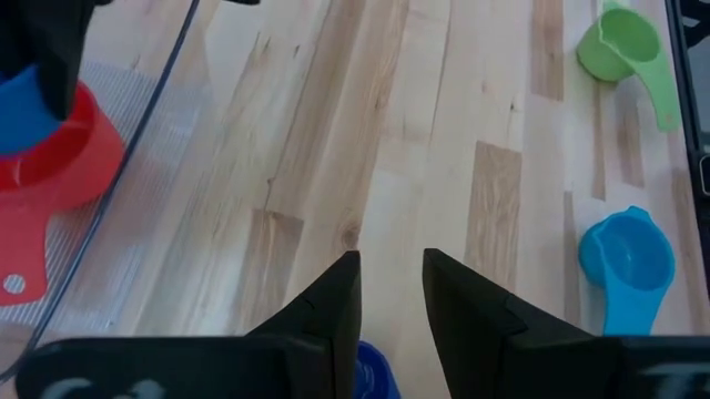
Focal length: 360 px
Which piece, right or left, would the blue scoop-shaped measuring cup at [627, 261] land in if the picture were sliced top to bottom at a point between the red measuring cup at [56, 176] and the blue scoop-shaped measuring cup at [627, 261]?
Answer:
Right
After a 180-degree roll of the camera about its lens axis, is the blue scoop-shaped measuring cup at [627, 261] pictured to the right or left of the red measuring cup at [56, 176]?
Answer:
Left
